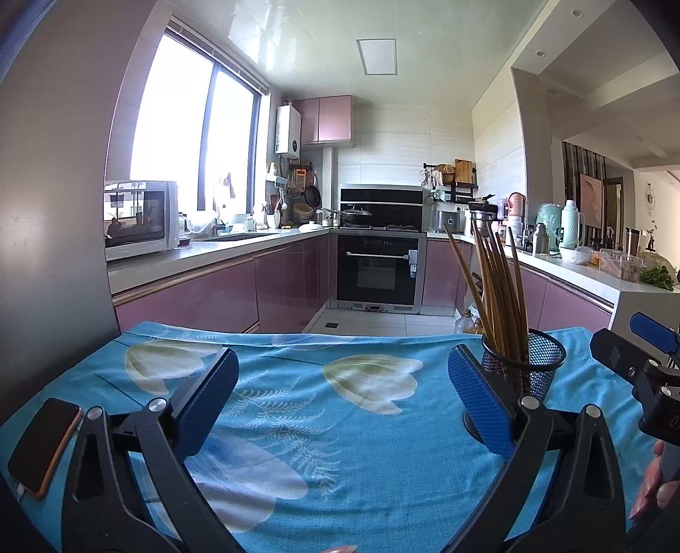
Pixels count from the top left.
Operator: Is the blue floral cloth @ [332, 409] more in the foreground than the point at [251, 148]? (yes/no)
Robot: yes
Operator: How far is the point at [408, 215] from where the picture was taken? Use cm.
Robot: ~263.6 cm
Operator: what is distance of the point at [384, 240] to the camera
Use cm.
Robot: ~235.5 cm
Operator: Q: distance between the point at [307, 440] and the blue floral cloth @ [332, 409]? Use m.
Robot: ~0.052 m
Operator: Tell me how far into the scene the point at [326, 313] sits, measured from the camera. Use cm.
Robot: ~246.2 cm
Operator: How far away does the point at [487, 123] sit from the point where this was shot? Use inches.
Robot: ~77.0 in
